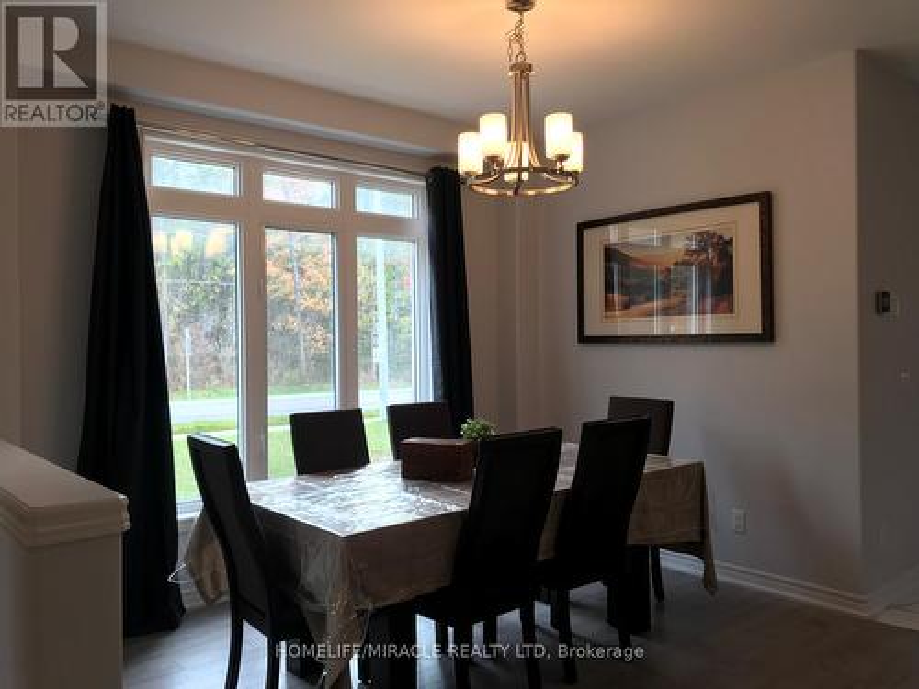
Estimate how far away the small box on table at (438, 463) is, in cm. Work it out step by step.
Opposite edges: (399, 459), (475, 461)
True size ~ 31.7 cm
Size in pixels = sqrt((475 - 399)**2 + (461 - 459)**2) = 76 px
Focal length ~ 730 px
Depth = focal length * true size / size in pixels = 730 * 31.7 / 76 = 304.5 cm
